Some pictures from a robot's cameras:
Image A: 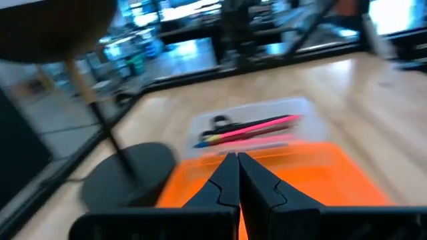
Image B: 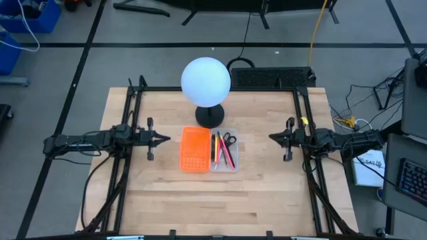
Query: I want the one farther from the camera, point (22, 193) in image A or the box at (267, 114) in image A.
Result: point (22, 193) in image A
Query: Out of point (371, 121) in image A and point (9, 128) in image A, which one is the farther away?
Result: point (9, 128) in image A
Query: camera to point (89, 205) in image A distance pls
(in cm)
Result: 29.5 centimeters
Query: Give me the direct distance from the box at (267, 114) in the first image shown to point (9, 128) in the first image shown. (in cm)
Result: 237.4 centimeters
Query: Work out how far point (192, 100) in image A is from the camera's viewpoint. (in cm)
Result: 61.3 centimeters
